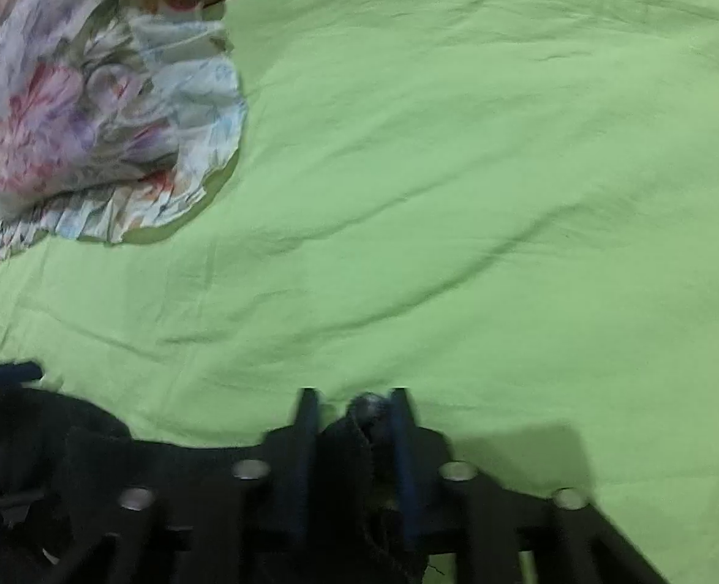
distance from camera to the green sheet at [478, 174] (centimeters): 13.7
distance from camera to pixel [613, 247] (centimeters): 11.2
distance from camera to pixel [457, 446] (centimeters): 11.4
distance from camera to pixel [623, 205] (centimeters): 11.3
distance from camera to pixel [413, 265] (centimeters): 13.7
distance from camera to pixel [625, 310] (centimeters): 10.5
